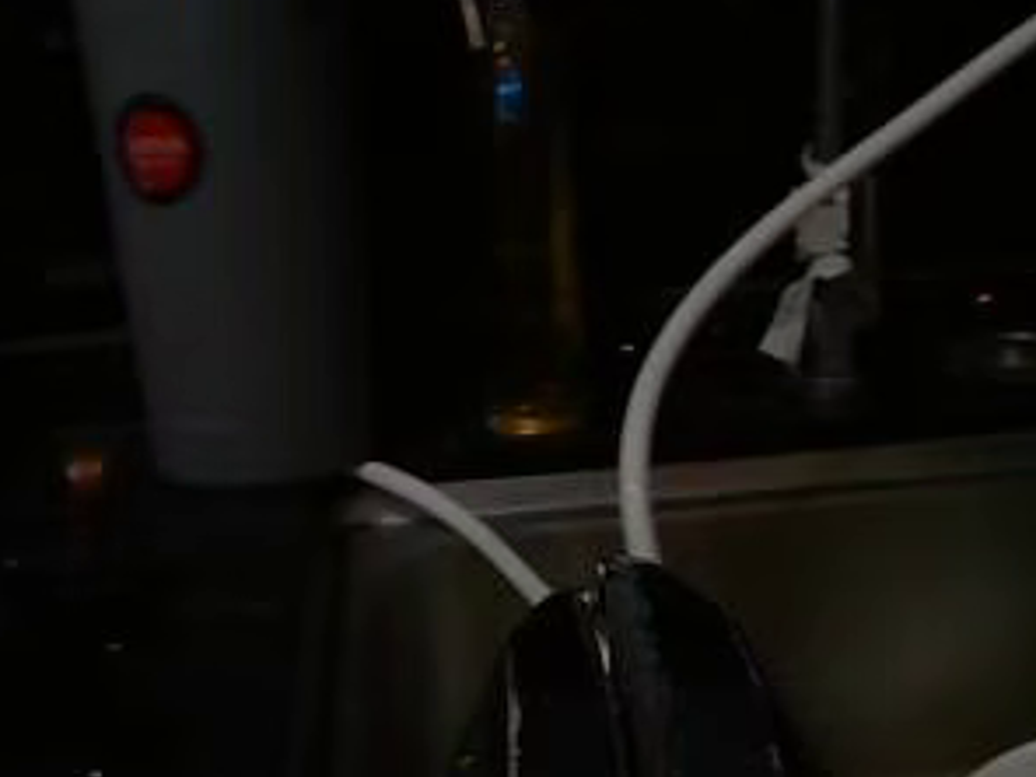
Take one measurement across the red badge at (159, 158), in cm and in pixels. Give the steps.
True span ≈ 4.1 cm
Edge pixels: (159, 103), (159, 201)
Apparent span = 201 − 103 = 98 px
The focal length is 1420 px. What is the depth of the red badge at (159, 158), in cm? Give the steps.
Depth = focal length × true span / apparent span = 1420 × 4.1 / 98 = 59.4 cm
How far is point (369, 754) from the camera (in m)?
0.52
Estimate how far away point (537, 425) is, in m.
0.71
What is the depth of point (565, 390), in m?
0.71
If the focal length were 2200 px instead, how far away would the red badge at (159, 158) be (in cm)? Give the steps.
Depth = focal length × true span / apparent span = 2200 × 4.1 / 98 = 92.0 cm
